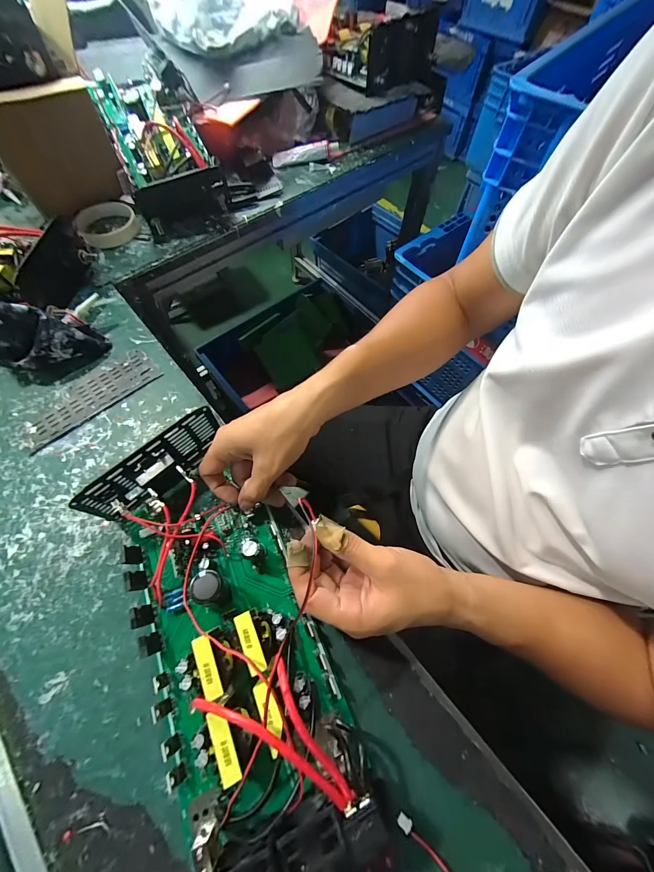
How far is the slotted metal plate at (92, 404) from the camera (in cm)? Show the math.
Edge pixels: (28, 434), (149, 360)
Physical span ≈ 16.3 cm
Span in pixels = √((149 − 28)² + (434 − 360)²) = 142 px
Focal length ≈ 310 px
Depth = focal length × physical span ÷ span in pixels = 310 × 16.3 ÷ 142 = 35.6 cm
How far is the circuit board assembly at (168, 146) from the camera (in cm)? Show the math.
Edge pixels: (100, 69), (167, 241)
Physical span ≈ 27.9 cm
Span in pixels = √((167 − 100)² + (241 − 69)²) = 185 px
Depth = focal length × physical span ÷ span in pixels = 310 × 27.9 ÷ 185 = 46.8 cm
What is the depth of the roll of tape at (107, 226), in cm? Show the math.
Edge pixels: (74, 225), (141, 225)
Physical span ≈ 10.2 cm
Span in pixels = 141 − 74 = 67 px
Depth = focal length × physical span ÷ span in pixels = 310 × 10.2 ÷ 67 = 47.2 cm
